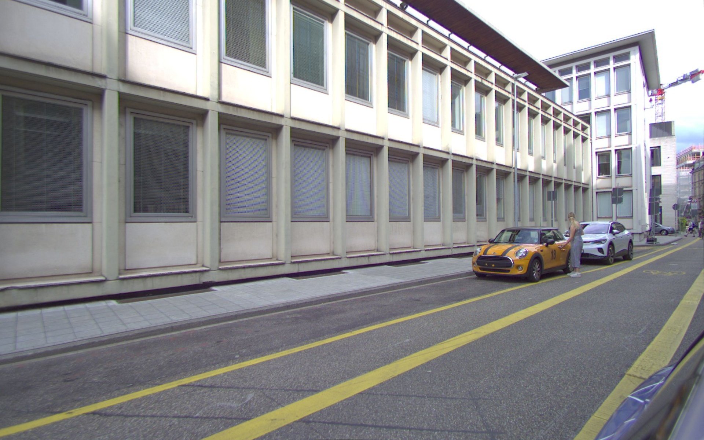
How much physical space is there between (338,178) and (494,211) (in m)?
9.78

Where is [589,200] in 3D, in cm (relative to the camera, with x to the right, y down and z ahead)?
(1852, -114, 2790)

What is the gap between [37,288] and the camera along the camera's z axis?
6137 millimetres

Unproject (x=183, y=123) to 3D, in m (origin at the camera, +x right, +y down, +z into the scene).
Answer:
(-3.64, -1.99, 8.10)

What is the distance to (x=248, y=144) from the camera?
9.19m

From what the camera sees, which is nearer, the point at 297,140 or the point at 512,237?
the point at 297,140

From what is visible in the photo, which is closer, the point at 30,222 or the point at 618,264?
the point at 30,222

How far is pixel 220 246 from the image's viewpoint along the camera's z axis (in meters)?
8.63

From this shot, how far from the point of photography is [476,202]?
52.4 feet

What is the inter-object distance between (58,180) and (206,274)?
526 cm

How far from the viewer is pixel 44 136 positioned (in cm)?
946

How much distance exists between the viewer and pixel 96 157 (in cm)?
703

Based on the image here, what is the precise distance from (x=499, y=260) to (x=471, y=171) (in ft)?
24.2

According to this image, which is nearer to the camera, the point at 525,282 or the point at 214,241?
the point at 214,241

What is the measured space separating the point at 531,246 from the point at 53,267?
1053cm

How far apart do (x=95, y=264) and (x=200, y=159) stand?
2.95 meters

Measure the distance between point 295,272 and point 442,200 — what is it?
7596mm

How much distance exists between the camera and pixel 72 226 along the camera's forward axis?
266 inches

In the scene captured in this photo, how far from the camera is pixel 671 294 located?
288 inches

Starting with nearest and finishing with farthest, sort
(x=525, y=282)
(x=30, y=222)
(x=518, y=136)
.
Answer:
(x=30, y=222), (x=525, y=282), (x=518, y=136)

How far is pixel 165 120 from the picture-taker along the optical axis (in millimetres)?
7853

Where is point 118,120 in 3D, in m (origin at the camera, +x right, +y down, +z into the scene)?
(-4.40, -1.76, 6.99)

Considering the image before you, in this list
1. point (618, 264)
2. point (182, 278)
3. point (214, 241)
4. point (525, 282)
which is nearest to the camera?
point (182, 278)
